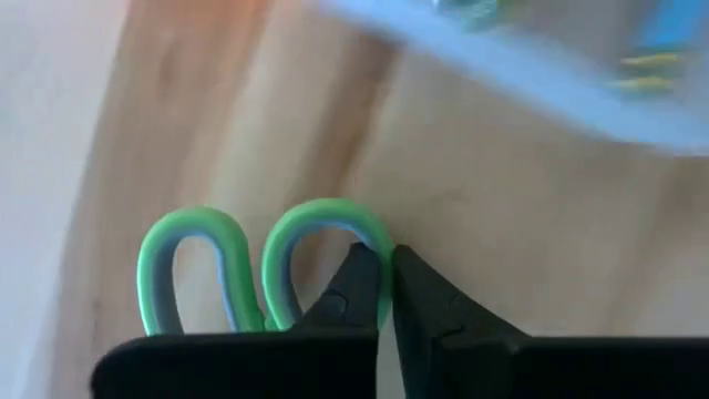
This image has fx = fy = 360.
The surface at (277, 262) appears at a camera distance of 0.103 metres.
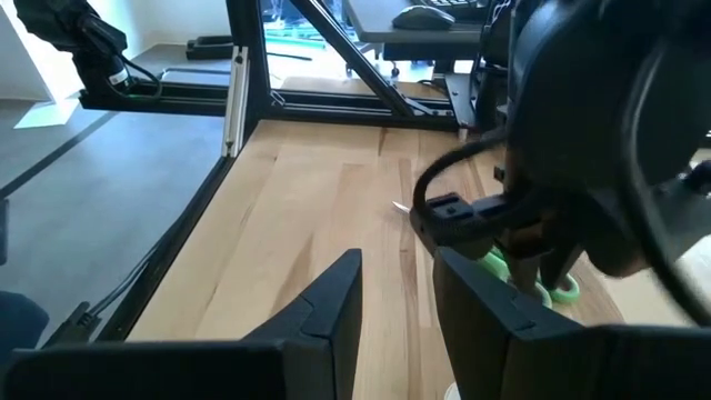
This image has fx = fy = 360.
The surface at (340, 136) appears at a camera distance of 0.519 metres.
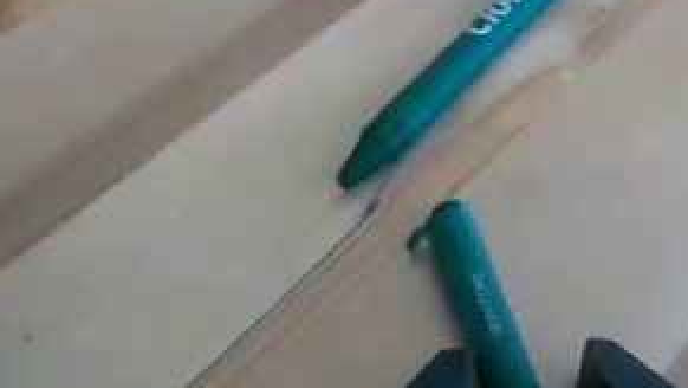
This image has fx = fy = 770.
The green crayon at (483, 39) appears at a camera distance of 0.120 metres.
